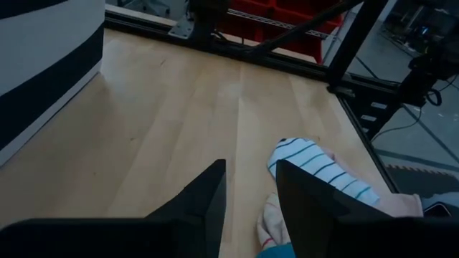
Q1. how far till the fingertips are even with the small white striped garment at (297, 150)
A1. ~21.1 cm

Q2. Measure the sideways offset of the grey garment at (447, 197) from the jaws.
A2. 28.1 cm right

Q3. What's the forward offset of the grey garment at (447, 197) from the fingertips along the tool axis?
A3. ~16.6 cm

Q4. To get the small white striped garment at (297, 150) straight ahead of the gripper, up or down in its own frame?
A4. down

